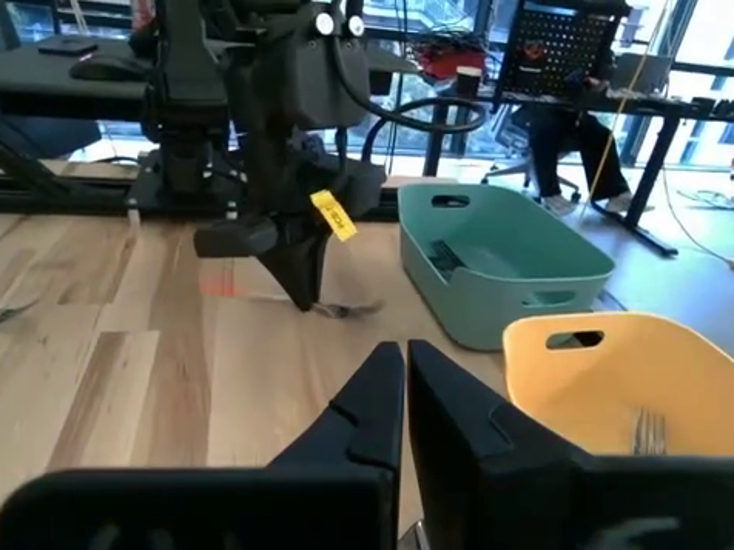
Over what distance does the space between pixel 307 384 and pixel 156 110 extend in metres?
0.34

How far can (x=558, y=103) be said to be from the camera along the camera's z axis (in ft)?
7.37

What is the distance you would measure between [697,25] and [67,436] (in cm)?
460.8

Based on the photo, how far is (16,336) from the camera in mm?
365

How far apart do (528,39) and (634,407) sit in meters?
2.07

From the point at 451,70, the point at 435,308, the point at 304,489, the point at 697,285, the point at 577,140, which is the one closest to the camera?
the point at 304,489

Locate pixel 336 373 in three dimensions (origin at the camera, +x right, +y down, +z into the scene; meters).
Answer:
(-0.023, 0.074, 0.376)

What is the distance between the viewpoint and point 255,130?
1.186 ft

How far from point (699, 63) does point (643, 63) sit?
1.69 m

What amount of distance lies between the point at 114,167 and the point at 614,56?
227.8 centimetres

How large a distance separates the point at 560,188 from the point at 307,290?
323.6cm

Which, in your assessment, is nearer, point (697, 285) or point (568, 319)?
point (568, 319)

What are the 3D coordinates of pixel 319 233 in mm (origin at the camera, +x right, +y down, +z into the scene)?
(-39, -35, 416)

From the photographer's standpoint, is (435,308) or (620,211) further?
(620,211)

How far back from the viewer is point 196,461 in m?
0.29

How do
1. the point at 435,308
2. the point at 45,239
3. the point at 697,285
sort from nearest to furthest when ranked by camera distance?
the point at 435,308 → the point at 45,239 → the point at 697,285

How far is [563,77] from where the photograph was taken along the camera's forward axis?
2.18 m

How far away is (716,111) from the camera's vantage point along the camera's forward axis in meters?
2.59

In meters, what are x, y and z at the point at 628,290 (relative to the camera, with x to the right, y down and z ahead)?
(1.246, 0.074, 2.398)

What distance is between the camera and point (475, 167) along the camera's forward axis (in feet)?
11.38

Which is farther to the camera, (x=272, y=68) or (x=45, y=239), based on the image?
(x=45, y=239)

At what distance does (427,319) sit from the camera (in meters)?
0.46

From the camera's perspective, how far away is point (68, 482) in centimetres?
3.4
